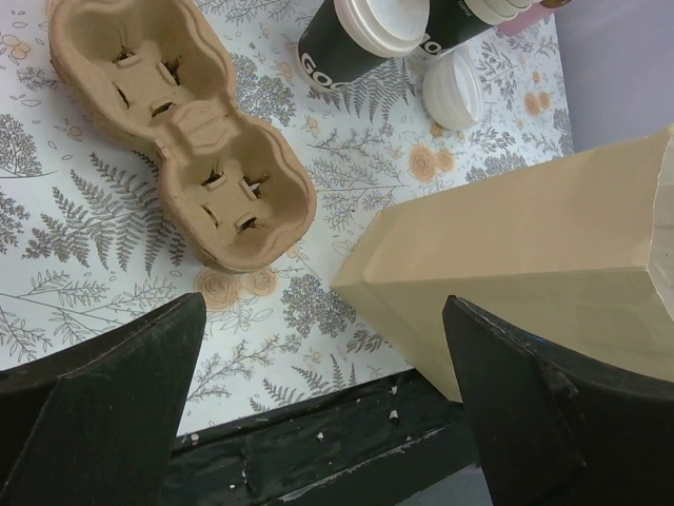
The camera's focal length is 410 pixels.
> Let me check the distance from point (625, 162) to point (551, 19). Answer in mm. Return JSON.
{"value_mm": 625}
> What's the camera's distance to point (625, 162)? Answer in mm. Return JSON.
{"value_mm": 236}
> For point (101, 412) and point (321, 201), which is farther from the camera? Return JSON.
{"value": "point (321, 201)"}
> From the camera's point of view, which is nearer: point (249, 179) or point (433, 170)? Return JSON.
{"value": "point (249, 179)"}
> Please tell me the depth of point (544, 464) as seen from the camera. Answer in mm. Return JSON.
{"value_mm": 81}
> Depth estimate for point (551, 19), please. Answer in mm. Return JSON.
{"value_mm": 705}
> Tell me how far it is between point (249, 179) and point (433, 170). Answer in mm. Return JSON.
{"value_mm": 257}
